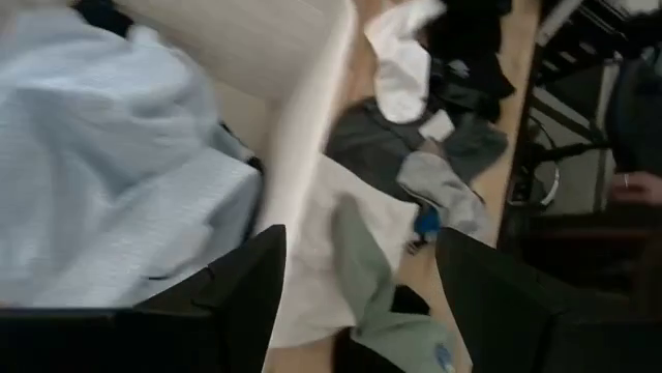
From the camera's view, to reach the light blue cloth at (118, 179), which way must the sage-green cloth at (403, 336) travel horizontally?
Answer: left
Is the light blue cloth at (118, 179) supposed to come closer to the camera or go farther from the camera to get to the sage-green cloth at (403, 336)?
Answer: farther
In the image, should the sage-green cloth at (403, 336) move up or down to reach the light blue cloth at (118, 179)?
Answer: up
